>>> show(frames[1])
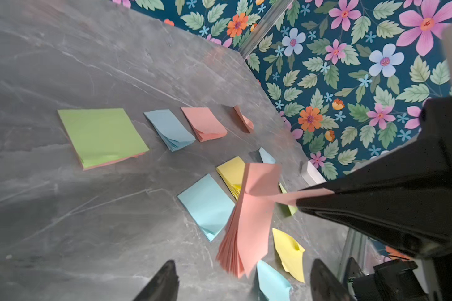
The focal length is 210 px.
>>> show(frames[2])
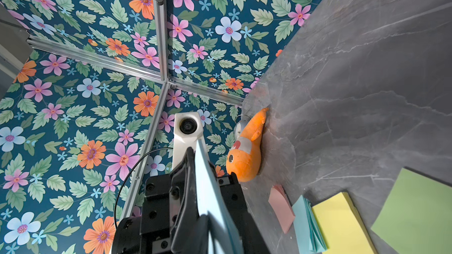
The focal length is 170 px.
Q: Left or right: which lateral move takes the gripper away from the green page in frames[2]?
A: Left
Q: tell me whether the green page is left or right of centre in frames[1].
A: Left
